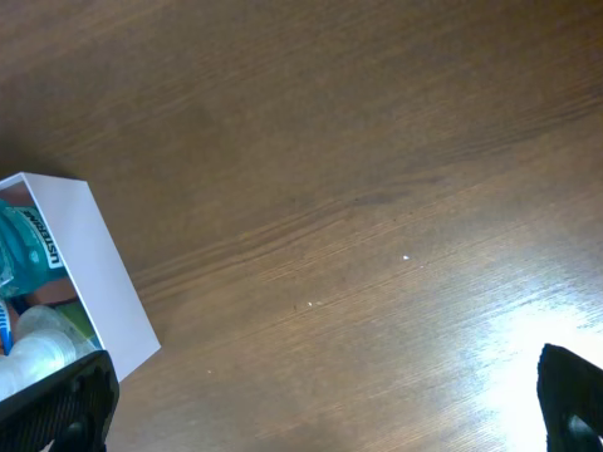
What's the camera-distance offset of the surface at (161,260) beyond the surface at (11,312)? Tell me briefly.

70 millimetres behind.

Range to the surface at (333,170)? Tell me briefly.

That's 416 millimetres.

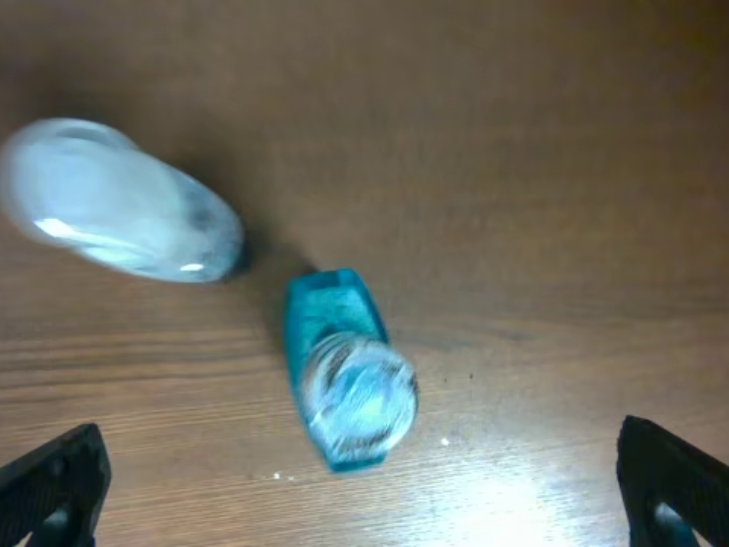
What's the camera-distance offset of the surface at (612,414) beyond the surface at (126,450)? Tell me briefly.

59 millimetres behind.

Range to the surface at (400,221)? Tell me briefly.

That's 321 millimetres.

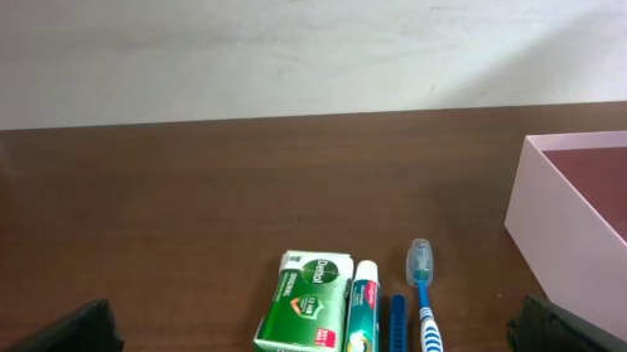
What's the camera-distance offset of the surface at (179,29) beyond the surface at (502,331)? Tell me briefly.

285 millimetres behind.

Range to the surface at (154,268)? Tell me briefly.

That's 367 millimetres.

